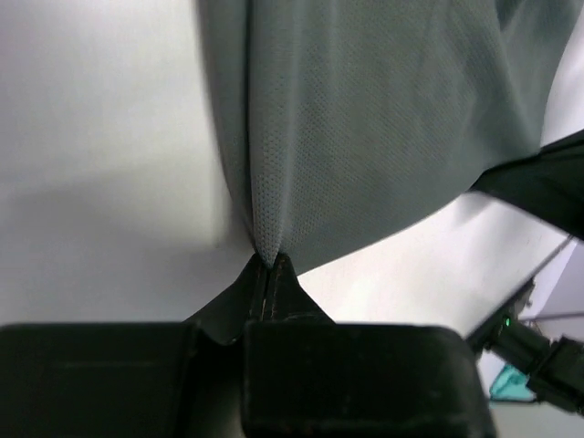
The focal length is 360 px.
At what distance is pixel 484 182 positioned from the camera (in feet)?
0.758

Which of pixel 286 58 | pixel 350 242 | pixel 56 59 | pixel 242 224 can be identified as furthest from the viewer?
pixel 350 242

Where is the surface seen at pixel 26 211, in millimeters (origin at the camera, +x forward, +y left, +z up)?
(93, 68, 3)

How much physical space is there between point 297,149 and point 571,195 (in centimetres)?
18.8

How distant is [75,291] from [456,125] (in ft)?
0.649

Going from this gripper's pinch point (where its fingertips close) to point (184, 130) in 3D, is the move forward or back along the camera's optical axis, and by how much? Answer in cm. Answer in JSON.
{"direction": "back", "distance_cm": 4.0}

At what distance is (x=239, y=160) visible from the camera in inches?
4.99

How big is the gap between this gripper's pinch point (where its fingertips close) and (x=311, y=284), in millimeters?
48

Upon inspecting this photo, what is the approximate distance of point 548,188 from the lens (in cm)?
22.0

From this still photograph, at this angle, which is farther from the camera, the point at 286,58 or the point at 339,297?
the point at 339,297

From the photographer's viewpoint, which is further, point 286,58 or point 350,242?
point 350,242

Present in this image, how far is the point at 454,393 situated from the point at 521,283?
1.974ft

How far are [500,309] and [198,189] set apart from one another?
0.526 meters

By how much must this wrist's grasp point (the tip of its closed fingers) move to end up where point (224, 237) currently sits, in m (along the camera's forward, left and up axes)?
(-0.010, 0.018, 0.011)

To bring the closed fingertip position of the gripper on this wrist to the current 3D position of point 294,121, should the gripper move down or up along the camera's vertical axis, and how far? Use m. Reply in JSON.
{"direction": "up", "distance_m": 0.054}

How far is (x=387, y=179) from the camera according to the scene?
179 mm

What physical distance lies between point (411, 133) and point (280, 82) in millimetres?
87

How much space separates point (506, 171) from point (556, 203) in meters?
0.037

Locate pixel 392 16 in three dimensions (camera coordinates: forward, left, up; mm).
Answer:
(144, -44, 83)

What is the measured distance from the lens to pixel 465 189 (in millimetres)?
231

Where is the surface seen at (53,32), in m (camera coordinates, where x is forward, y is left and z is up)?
(0.080, 0.052, 0.043)

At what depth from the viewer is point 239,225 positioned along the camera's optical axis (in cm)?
14.1

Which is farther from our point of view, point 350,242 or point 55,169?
point 350,242

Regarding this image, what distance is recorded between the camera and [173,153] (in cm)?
11.1

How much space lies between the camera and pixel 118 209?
0.108m

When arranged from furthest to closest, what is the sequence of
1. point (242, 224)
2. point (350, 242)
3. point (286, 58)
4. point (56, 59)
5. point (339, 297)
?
1. point (339, 297)
2. point (350, 242)
3. point (242, 224)
4. point (286, 58)
5. point (56, 59)

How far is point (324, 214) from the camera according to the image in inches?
6.38
